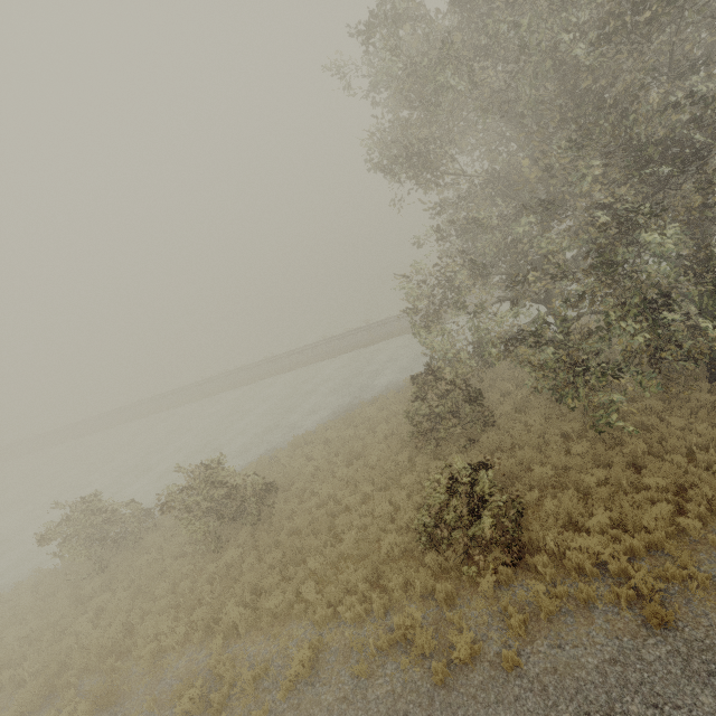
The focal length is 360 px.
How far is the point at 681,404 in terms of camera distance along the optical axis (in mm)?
11000

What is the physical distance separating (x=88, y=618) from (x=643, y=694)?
48.0 feet

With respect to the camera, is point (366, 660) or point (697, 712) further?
point (366, 660)

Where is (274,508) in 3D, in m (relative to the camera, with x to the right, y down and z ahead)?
(-3.14, 5.68, 13.51)

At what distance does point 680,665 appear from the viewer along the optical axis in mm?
5871

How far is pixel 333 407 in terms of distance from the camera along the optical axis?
21.6 m

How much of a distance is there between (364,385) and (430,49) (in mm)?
16973

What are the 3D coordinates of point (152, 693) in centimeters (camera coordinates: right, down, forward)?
(-490, 800, 855)

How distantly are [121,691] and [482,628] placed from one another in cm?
869

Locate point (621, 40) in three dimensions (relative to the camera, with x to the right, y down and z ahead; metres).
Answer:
(5.24, -6.31, 7.12)

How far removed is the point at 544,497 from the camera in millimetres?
10148

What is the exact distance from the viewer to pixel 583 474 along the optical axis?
9625mm

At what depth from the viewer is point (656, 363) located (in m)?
9.59

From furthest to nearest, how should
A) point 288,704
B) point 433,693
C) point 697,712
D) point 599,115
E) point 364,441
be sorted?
point 364,441 > point 599,115 > point 288,704 > point 433,693 > point 697,712

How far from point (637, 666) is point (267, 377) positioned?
30.7 m

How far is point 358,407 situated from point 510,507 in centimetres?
1128

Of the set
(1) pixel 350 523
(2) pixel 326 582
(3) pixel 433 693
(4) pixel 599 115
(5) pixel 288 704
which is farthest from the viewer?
(1) pixel 350 523

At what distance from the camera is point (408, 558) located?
9.80 meters

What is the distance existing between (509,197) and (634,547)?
10867 millimetres

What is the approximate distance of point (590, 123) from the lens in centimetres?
750

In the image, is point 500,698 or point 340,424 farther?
point 340,424

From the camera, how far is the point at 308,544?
11000 mm

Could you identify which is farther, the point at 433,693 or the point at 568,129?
the point at 568,129
